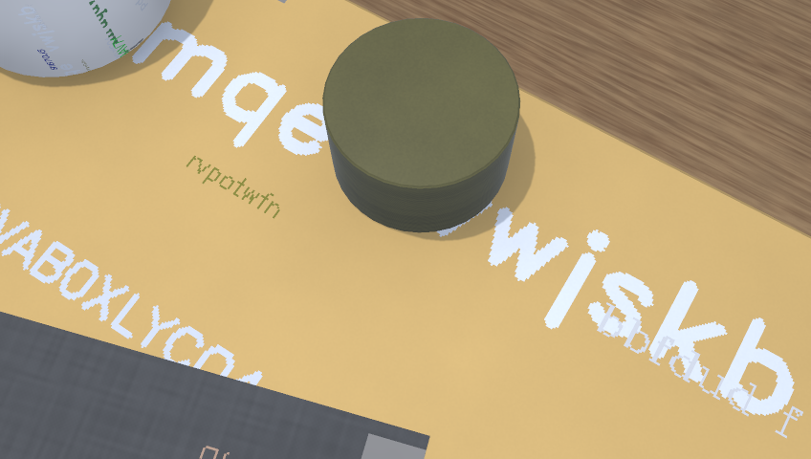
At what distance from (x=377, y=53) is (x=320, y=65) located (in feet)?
0.14

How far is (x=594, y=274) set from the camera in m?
0.26

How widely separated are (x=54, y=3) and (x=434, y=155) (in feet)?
0.40

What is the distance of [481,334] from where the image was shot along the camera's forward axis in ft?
0.81

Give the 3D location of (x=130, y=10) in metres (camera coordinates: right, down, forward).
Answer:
(-0.089, -0.071, 0.269)

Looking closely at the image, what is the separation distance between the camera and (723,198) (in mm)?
265

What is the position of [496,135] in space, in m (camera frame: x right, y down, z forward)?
(0.026, -0.027, 0.237)

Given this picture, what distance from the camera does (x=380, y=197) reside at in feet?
0.80

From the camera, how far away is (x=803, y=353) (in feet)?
0.80

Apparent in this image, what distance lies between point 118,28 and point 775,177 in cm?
104.3

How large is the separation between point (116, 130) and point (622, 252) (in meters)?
0.17

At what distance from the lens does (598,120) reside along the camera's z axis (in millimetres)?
1164

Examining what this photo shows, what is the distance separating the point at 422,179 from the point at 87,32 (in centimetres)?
12.0

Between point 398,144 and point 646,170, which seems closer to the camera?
point 398,144

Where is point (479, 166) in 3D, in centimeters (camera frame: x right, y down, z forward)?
(2.1, -1.8, 23.3)

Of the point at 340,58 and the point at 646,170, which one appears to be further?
the point at 646,170

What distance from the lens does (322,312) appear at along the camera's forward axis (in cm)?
25.2

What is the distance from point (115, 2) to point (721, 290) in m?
0.21

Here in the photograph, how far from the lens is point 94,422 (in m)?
0.24

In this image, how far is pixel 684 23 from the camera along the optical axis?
4.023 ft
